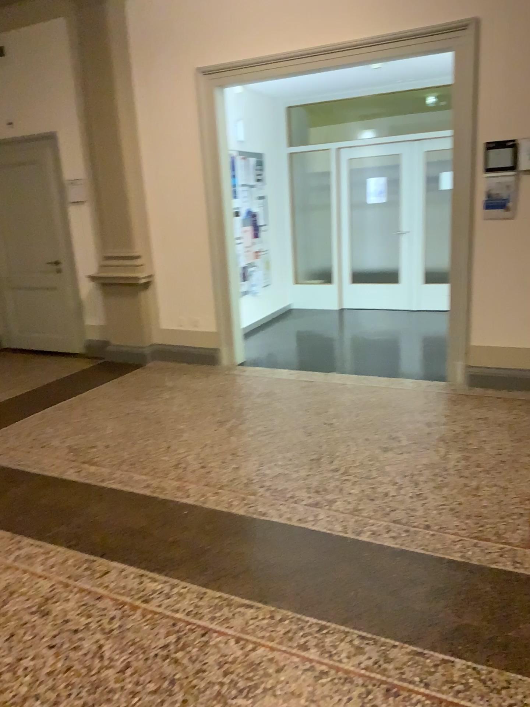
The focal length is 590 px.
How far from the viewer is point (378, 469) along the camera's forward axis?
3.28 metres

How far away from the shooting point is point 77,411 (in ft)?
14.8

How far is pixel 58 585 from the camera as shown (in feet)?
7.95

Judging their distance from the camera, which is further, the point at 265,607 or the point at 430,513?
the point at 430,513

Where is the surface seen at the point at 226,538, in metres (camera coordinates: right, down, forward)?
(-0.17, 0.88, 2.69)

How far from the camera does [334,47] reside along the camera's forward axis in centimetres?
428

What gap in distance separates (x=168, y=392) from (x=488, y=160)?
3000mm

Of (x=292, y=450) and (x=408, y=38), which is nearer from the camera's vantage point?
(x=292, y=450)

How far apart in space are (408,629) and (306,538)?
686 mm

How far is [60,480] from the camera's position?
3.37 metres

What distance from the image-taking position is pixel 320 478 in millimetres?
3229

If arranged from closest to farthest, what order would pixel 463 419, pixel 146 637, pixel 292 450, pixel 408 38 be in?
pixel 146 637 < pixel 292 450 < pixel 463 419 < pixel 408 38

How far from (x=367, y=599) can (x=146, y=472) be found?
63.8 inches

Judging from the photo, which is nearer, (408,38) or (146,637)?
(146,637)

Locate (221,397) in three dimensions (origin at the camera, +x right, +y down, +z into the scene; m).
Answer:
(-0.34, 0.41, 4.64)

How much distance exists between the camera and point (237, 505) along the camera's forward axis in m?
2.98

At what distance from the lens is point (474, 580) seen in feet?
7.57

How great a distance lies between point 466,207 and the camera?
4.32m

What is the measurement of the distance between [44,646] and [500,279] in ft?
12.3

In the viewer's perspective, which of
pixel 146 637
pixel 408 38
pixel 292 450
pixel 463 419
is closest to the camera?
pixel 146 637

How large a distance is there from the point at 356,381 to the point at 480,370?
967mm

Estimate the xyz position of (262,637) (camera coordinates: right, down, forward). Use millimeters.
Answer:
(-6, 1025, 2064)

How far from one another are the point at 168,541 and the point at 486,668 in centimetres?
141
